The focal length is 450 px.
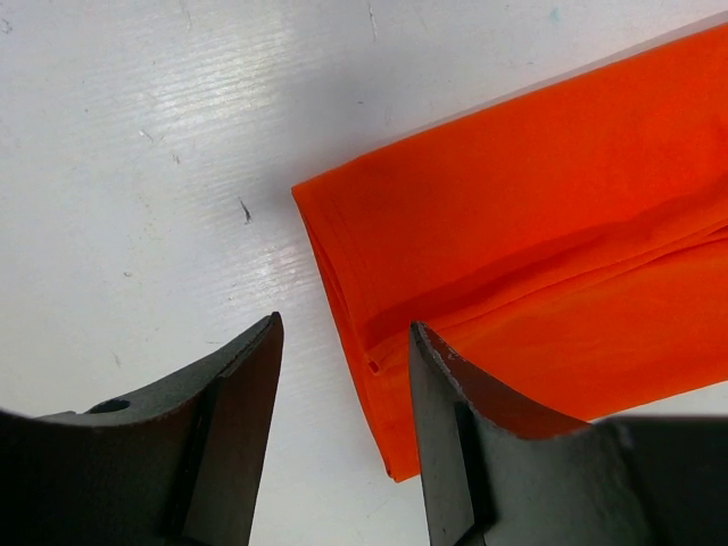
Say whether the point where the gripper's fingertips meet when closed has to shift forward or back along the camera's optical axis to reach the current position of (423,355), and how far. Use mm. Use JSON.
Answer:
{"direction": "back", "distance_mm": 33}

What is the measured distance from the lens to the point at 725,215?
247 mm

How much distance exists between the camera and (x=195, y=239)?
0.740 ft

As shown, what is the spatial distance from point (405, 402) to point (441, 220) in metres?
0.112

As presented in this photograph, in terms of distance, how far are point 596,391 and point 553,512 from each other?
0.283 metres

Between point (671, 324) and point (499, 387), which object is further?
point (671, 324)

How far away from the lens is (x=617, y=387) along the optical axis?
29.1 centimetres

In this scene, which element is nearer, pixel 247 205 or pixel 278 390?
pixel 247 205

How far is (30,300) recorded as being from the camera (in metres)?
0.226

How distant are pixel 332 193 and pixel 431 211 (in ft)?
0.170

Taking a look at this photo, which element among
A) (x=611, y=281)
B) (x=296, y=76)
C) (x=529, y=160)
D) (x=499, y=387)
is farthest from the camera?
(x=611, y=281)

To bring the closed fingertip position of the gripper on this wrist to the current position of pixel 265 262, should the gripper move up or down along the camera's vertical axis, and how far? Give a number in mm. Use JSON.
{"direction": "up", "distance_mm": 25}

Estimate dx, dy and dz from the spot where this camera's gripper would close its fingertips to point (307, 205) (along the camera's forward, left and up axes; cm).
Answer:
(6.3, 2.0, 5.1)

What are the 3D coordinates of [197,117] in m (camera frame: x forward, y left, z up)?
(0.205, 0.076, 0.073)

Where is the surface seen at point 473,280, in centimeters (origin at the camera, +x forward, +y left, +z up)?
(24.7, -6.2, -0.2)

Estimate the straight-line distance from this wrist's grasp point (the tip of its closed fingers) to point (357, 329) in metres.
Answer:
0.090

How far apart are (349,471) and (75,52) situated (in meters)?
0.275

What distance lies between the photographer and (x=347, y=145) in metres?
0.218

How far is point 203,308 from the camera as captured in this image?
0.787 ft

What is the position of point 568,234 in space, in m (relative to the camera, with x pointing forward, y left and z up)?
(0.244, -0.113, 0.023)

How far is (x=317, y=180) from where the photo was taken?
0.215 m

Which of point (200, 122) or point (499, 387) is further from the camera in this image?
point (200, 122)

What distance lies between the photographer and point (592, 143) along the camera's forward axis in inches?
8.90

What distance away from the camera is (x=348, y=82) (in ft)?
0.679

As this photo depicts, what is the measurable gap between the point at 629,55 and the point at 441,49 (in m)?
0.096

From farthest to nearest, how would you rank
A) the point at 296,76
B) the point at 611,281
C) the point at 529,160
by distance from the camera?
the point at 611,281 > the point at 529,160 > the point at 296,76

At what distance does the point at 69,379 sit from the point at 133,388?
34 mm
